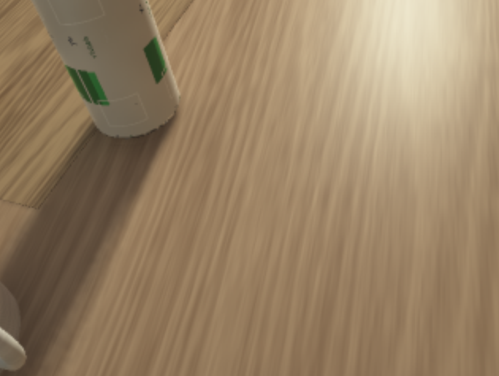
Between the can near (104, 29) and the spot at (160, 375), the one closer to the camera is the spot at (160, 375).
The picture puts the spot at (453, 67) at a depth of 38.4 cm.
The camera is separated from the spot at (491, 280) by 27.9 cm.
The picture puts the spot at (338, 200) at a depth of 32.7 cm.
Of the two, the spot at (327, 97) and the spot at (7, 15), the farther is the spot at (7, 15).
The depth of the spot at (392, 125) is 35.8 cm.
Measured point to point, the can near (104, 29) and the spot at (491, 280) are 24.9 cm apart.
